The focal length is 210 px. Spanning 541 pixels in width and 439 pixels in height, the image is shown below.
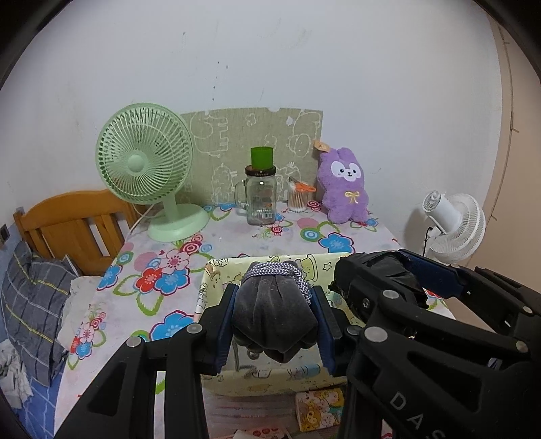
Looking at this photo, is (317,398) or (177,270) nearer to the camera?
(317,398)

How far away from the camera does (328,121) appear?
1.697 ft

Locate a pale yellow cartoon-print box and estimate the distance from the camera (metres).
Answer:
(216, 270), 0.258 metres

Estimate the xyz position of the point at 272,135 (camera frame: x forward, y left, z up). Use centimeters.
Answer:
(53.1, 0.0, 28.0)

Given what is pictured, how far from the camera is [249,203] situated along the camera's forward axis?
489 mm

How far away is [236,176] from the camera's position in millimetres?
587

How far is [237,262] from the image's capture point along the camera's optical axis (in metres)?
0.26

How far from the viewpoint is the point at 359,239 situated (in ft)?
1.55

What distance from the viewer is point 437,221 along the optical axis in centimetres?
56.5

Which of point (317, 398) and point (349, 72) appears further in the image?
point (349, 72)

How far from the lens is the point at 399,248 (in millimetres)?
443

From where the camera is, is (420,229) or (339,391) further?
(420,229)

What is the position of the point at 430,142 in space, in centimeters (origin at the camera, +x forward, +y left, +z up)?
(56.1, -60.3, 35.7)

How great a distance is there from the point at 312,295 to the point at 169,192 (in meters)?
0.39

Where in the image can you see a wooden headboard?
(68,226)

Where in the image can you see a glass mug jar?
(260,199)

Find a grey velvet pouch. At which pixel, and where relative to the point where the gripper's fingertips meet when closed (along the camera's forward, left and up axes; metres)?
(274,317), offset (-0.035, -0.001, -0.005)

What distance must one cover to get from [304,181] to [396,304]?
1.939 feet

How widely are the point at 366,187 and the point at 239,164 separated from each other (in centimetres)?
42.5

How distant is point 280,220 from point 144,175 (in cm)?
34.7

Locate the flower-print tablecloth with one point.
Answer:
(162, 270)

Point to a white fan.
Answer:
[453,226]

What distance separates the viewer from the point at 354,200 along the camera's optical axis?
1.665 feet
